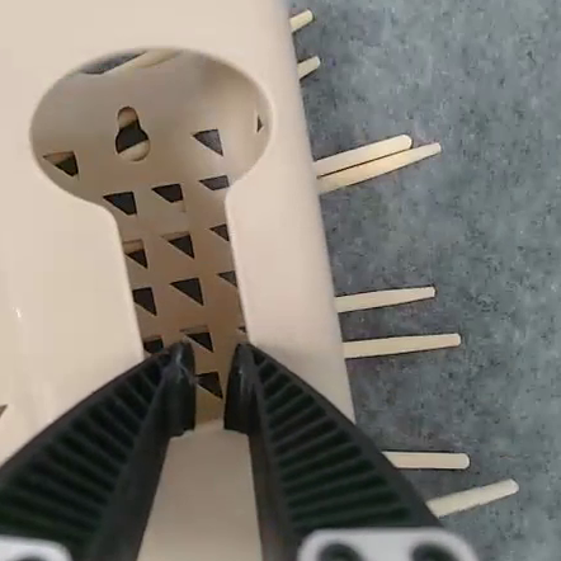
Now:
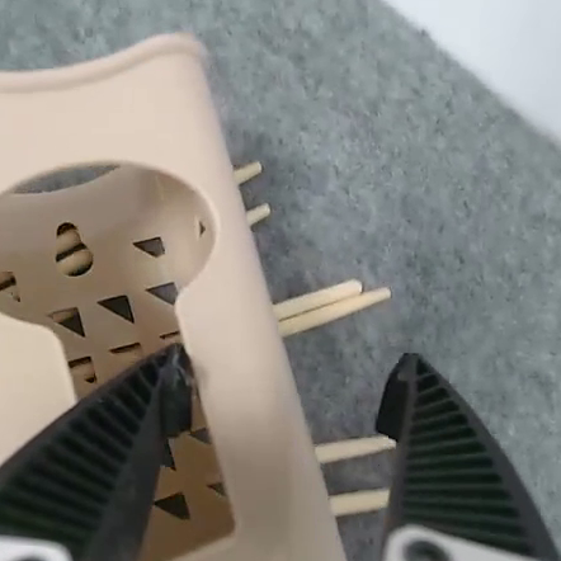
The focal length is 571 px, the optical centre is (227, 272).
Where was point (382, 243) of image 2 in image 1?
[437, 96]
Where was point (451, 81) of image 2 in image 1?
out of view
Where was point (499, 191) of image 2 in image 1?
out of view
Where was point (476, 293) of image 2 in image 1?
[532, 150]
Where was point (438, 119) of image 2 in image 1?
out of view
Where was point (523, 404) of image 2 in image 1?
out of view
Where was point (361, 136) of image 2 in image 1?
out of view
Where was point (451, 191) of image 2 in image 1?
[516, 39]
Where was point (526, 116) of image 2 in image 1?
out of view
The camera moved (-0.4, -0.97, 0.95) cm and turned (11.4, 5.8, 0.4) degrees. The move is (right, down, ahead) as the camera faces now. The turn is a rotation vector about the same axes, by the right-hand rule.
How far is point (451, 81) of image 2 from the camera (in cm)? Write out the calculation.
Same point in image 1: out of view, so can't triangulate
Estimated depth ≈ 23.2 cm
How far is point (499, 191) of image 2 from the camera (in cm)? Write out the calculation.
Same point in image 1: out of view, so can't triangulate
Estimated depth ≈ 22.5 cm
